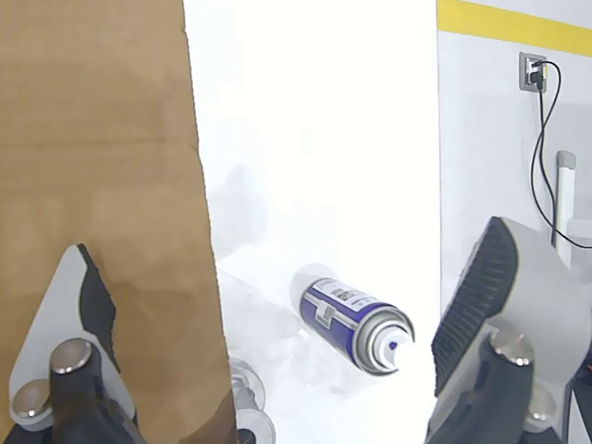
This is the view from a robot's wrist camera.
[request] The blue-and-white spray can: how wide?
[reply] 4.3 cm.
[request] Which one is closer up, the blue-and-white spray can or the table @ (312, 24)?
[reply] The blue-and-white spray can.
